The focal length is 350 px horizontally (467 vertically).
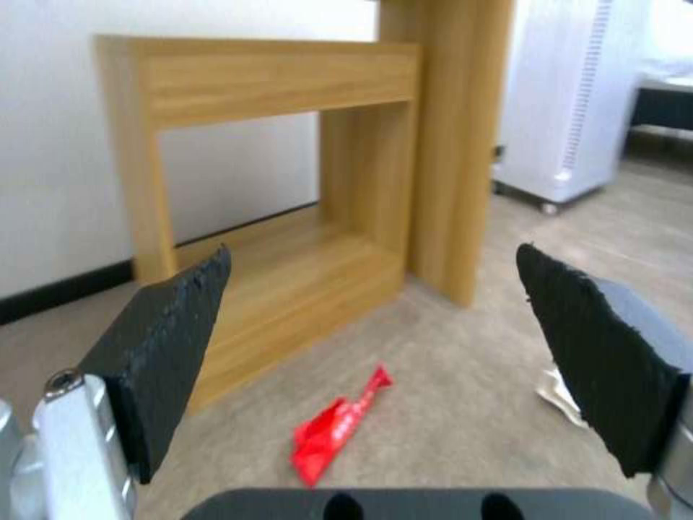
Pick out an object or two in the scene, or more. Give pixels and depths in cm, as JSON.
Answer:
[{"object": "red wrapper", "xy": [335, 430], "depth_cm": 58.8}]

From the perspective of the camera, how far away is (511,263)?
1.115 m

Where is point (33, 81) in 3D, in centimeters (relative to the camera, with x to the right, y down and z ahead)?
(-68.0, -28.7, 75.4)

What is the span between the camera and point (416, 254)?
3.283ft

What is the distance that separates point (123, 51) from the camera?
48.5 cm

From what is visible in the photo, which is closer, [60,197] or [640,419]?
[640,419]

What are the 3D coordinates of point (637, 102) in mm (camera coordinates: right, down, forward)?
(1770, -718, 2127)

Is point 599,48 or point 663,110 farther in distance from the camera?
point 663,110

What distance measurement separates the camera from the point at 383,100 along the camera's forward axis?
749 mm

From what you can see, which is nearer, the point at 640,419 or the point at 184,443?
the point at 640,419

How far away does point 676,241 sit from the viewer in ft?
4.183

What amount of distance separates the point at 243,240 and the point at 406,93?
0.523 meters

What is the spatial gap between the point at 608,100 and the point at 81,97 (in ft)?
5.769

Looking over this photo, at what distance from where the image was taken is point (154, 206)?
20.23 inches

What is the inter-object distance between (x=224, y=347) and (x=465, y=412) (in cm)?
46.6

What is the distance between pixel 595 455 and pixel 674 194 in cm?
165.0

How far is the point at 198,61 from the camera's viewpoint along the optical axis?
1.653 ft

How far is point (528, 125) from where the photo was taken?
141.4 cm
